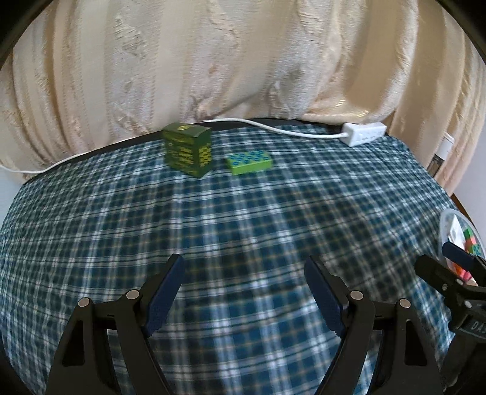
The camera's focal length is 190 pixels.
<question>How long is the small green block at pixel 254,161, as best you can tell?
[a] 0.404 metres [b] 0.218 metres [c] 0.064 metres [d] 0.118 metres</question>
<answer>c</answer>
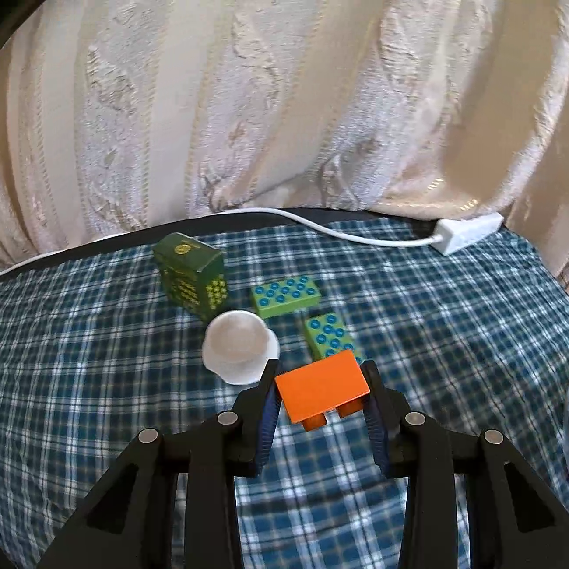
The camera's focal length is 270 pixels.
<question>How long is the orange block at pixel 322,386, as best you can tell?
[a] 0.061 metres [b] 0.031 metres</question>
<answer>b</answer>
